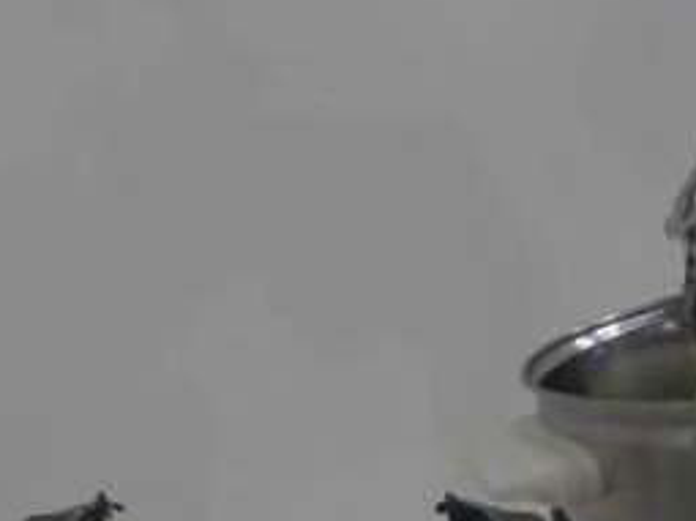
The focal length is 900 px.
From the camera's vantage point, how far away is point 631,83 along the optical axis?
2.427 feet

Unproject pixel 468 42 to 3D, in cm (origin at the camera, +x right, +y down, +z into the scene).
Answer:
(8.8, -16.5, 70.9)

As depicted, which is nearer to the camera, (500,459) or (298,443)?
(500,459)

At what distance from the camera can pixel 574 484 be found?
1.279 feet

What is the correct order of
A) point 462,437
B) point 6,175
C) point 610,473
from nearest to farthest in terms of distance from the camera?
point 610,473
point 6,175
point 462,437

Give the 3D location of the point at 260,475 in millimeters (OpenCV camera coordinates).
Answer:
(-69, 168, 690)

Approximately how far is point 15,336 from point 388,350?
11.24 inches

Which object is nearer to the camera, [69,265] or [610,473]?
[610,473]

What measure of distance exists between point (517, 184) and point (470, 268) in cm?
7.5

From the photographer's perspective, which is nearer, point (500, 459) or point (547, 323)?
point (500, 459)

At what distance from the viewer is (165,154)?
660 millimetres

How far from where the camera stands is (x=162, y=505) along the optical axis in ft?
2.203

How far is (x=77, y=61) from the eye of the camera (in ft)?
2.107

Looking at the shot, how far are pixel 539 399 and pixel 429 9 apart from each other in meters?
0.382

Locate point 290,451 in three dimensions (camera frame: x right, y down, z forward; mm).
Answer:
(-46, 149, 694)

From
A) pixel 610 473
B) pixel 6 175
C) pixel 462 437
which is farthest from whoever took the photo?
pixel 462 437

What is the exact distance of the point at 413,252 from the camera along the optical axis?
70.9cm

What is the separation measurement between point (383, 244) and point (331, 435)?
15.4 cm

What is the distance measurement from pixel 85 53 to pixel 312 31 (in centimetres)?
16.8

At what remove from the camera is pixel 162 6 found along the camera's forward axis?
0.655 m

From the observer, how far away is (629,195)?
0.745 metres

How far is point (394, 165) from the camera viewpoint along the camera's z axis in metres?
0.702
